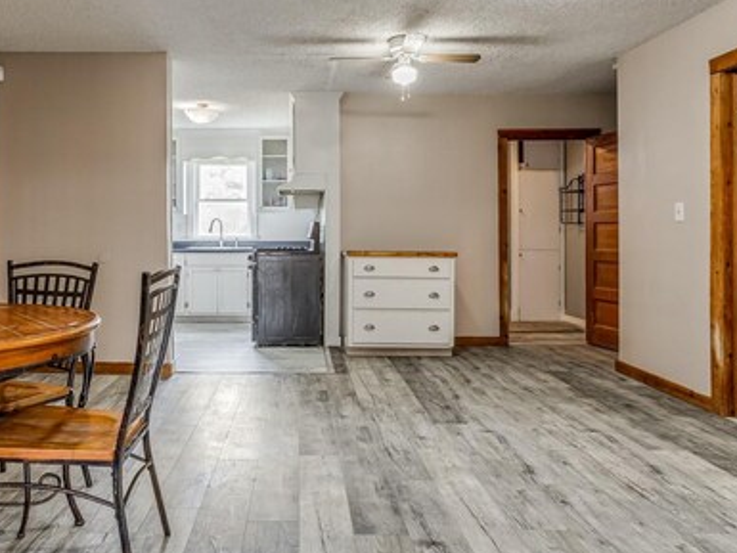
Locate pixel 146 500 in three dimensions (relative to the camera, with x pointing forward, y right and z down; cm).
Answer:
(240, -86, 86)

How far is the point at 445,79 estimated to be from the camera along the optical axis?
5524 millimetres

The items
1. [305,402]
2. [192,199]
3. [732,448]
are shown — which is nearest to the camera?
[732,448]

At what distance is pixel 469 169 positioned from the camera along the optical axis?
6.24 m

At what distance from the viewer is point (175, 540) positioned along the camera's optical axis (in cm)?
209

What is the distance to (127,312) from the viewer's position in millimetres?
4455

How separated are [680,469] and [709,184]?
71.4 inches

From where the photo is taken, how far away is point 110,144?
448 cm

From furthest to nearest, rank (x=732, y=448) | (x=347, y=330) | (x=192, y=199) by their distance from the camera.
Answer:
(x=192, y=199) → (x=347, y=330) → (x=732, y=448)

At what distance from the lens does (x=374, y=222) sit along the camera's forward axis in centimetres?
619

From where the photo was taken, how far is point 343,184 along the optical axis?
614 centimetres

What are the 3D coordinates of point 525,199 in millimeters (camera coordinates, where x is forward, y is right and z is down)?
(8401, 1942, -980)

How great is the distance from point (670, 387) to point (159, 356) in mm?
3571

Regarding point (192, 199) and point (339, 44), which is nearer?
point (339, 44)

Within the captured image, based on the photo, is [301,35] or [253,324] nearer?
[301,35]

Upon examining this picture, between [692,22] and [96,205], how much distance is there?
13.4ft

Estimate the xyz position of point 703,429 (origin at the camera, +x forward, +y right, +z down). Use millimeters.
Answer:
(3626, 1727, 797)

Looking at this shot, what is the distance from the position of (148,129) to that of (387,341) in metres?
2.63

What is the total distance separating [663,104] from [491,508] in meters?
3.17

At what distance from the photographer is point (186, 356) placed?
5268 mm

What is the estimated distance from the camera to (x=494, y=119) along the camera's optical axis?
20.5 ft

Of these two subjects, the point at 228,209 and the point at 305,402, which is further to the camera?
the point at 228,209

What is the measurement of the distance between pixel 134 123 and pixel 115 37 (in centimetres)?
63
